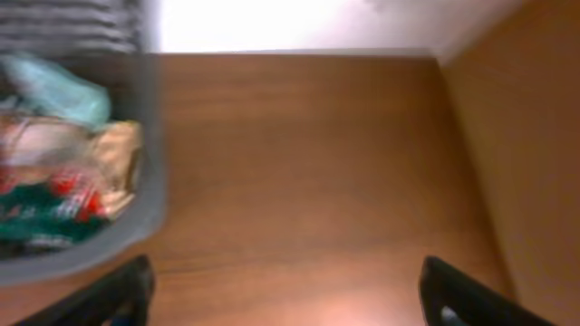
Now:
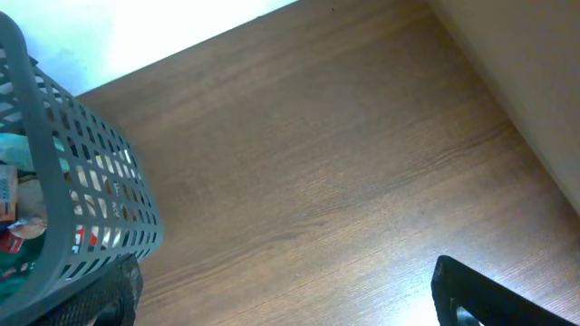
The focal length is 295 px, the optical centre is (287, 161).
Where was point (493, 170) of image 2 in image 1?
[462, 253]
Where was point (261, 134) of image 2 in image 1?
[281, 158]
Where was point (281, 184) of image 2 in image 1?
[287, 209]
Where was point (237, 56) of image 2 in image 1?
[279, 81]
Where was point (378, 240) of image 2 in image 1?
[358, 286]
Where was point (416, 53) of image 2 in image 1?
[426, 136]
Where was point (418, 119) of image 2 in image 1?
[415, 190]
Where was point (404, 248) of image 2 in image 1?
[378, 300]
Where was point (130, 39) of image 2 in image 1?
[193, 28]
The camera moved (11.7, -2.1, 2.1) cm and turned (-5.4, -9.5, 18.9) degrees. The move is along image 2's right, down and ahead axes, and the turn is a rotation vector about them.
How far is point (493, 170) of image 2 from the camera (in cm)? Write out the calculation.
Match in image 1: (462, 253)
Lens distortion: small
Corrected for the turn = (462, 253) rotated by (5.4, 9.5, -18.9) degrees = (551, 157)
Parallax in x = 551 - 493 = 58 px
Pixels from centre = 551 - 287 = 264 px
Depth = (focal length × move right - pixels from centre × move ahead) / parallax = (295 × 11.7 - 264 × 2.1) / 58 = (3451.5 - 554.4) / 58 = 2897.1 / 58 = 49.9 cm
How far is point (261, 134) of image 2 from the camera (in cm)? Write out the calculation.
Match in image 1: (281, 158)
Lens distortion: small
Corrected for the turn = (281, 158) rotated by (5.4, 9.5, -18.9) degrees = (324, 124)
Parallax in x = 324 - 261 = 63 px
Pixels from centre = 324 - 287 = 37 px
Depth = (focal length × move right - pixels from centre × move ahead) / parallax = (295 × 11.7 - 37 × 2.1) / 63 = (3451.5 - 77.7) / 63 = 3373.8 / 63 = 53.6 cm
